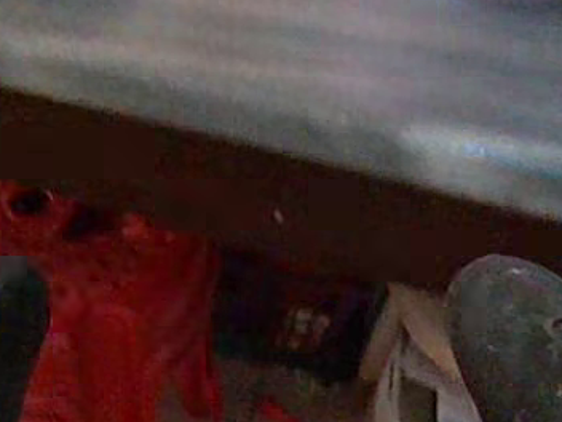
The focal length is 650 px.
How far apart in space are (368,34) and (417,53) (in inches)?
0.77

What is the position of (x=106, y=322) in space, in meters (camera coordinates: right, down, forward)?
(-0.125, 0.080, 0.452)

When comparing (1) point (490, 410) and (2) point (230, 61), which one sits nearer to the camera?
(1) point (490, 410)

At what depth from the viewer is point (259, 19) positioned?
0.777 feet

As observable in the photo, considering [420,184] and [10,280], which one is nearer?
[10,280]

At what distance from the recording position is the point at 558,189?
8.15 inches

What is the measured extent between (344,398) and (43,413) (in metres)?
0.527

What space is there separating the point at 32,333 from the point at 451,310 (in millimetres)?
63

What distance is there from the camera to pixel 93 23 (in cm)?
21.6

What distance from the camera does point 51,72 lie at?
0.210 meters

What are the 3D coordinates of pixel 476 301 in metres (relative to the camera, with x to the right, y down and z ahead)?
(0.028, 0.013, 0.096)

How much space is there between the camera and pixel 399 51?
0.770ft

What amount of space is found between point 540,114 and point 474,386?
0.476ft

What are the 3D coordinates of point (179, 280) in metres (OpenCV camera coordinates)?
(-0.077, 0.054, 0.493)

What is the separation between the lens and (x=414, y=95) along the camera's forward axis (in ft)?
0.704

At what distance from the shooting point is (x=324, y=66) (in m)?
0.219

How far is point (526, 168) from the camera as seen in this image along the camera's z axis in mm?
204

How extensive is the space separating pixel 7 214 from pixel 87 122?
28.5cm

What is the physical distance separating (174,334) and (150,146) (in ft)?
1.002

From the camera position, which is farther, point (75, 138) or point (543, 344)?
point (75, 138)

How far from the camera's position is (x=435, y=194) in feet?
0.710
